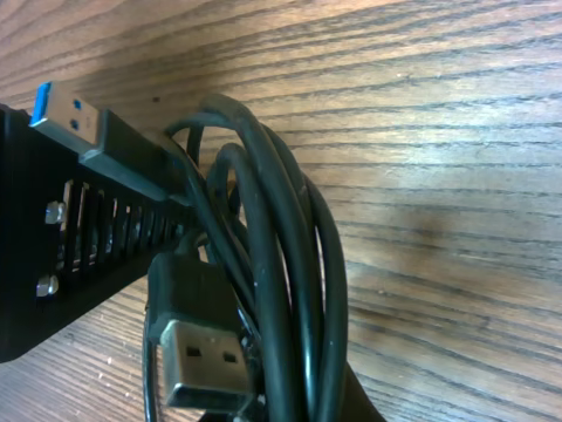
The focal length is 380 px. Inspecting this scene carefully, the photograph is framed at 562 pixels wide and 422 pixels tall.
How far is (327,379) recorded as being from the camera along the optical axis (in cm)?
6.5

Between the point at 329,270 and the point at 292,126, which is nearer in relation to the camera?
the point at 329,270

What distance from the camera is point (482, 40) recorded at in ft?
0.421

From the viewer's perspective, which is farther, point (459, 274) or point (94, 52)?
point (94, 52)

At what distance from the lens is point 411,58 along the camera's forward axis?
13.9 cm

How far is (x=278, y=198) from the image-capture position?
8.3 centimetres

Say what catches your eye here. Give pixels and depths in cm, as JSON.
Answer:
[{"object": "blue-tipped USB plug", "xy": [64, 111], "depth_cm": 9.9}]

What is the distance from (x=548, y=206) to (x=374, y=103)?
71mm

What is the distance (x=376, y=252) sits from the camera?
143 mm

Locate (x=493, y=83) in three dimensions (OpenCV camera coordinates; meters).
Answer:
(0.074, -0.044, 0.126)

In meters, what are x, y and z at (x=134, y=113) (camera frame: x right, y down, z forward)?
(-0.076, -0.051, 0.203)

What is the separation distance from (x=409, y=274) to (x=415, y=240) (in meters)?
0.013

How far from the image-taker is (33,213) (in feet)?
0.335

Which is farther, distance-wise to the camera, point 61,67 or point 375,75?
point 61,67

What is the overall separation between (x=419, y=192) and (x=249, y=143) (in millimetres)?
73

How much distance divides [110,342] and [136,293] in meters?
0.032

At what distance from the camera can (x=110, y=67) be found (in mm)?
212

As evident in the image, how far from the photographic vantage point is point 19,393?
0.237 m
